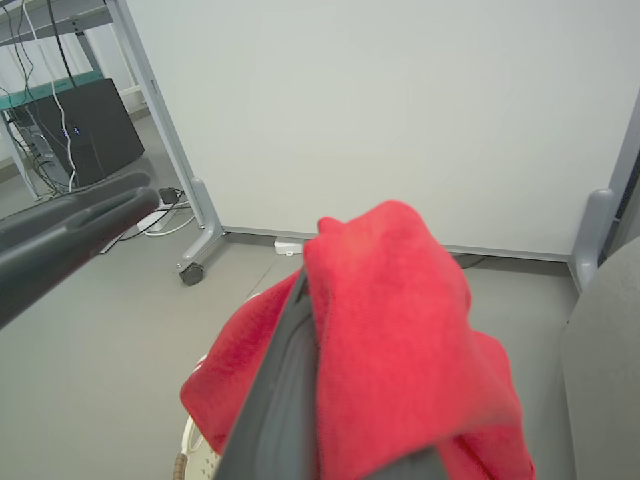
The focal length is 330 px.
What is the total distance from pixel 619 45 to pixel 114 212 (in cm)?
68.0

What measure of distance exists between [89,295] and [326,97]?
2.989 ft

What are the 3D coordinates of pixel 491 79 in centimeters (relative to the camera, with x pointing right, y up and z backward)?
(29.3, 27.6, -54.0)

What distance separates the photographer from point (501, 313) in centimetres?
68.6

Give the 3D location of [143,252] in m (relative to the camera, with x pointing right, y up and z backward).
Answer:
(-0.610, -0.043, -1.142)

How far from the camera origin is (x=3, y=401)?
73.0 centimetres

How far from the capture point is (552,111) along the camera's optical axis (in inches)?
20.98

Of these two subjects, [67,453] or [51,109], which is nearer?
[67,453]

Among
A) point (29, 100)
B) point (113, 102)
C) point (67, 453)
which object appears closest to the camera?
point (67, 453)

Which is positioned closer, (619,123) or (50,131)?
(619,123)

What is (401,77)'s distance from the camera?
59.0 cm

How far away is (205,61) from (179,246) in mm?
631

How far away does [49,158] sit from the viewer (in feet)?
5.024

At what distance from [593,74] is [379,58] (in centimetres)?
34.8

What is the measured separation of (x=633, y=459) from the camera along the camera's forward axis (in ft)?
0.796

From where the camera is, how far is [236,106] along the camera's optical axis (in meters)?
0.758

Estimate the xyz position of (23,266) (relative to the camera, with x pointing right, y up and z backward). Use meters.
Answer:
(-0.093, -0.008, -0.103)

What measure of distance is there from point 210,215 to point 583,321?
3.031 feet

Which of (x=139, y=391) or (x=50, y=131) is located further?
(x=50, y=131)

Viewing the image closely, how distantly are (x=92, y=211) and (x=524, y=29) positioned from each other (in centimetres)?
62.9

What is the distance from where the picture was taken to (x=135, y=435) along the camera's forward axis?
0.616 metres

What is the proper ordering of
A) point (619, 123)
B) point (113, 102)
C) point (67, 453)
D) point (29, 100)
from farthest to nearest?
1. point (113, 102)
2. point (29, 100)
3. point (67, 453)
4. point (619, 123)

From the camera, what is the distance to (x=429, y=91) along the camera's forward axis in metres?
0.587
